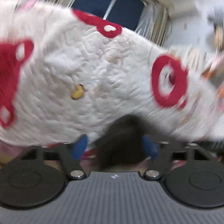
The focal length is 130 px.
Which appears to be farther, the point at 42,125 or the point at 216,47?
the point at 216,47

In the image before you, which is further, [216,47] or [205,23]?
[205,23]

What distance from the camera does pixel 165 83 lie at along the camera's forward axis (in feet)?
1.425

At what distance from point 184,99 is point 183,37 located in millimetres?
1873

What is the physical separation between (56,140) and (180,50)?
157.2 cm

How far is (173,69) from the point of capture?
44.3cm

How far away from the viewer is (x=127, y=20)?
6.886 ft

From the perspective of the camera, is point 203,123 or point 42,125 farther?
point 203,123

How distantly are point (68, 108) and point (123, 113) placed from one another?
0.536 ft

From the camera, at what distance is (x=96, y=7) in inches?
71.88

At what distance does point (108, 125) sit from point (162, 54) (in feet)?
1.047

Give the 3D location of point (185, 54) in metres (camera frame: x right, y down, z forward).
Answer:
(0.824, -0.643, 1.163)

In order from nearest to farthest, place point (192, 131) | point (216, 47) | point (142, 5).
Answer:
point (192, 131) → point (216, 47) → point (142, 5)

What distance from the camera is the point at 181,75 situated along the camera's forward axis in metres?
0.463

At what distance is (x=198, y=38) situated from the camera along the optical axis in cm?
134.1

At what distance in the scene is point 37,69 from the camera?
26.7 centimetres

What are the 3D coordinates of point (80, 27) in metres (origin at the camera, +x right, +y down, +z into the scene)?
(-0.087, -0.229, 0.287)

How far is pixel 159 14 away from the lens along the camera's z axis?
196.2 centimetres

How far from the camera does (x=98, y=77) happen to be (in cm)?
33.5

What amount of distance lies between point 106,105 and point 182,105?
340mm

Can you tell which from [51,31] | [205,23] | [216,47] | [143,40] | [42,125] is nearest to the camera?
[51,31]

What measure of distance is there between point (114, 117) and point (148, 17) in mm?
2699

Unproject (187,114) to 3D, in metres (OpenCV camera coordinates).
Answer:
(0.351, 0.014, 0.522)
